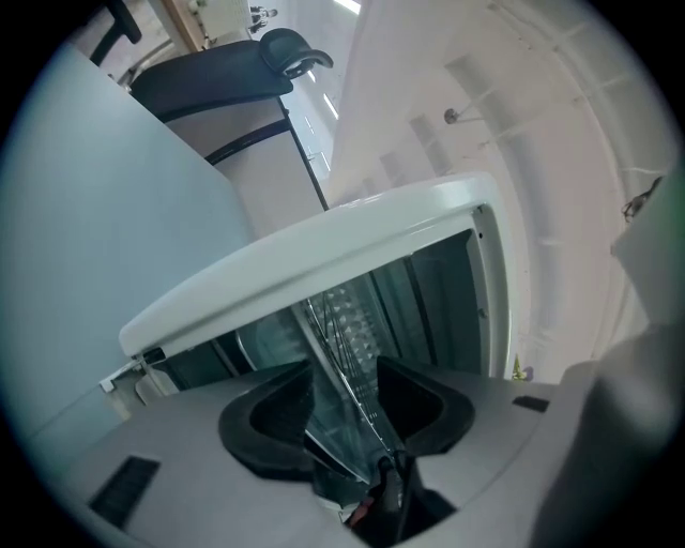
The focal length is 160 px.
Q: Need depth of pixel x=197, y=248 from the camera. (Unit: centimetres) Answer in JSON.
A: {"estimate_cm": 18.8}
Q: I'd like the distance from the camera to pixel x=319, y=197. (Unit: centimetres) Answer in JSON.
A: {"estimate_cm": 47.4}
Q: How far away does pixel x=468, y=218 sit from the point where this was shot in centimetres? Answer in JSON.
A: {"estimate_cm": 6.8}
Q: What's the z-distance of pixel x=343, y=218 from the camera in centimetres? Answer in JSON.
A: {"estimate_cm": 5.5}
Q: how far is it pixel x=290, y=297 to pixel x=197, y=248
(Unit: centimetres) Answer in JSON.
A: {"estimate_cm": 23.9}
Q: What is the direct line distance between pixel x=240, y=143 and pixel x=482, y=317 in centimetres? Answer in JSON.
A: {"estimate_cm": 73.0}
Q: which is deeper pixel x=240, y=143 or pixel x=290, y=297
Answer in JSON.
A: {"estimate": "pixel x=240, y=143"}
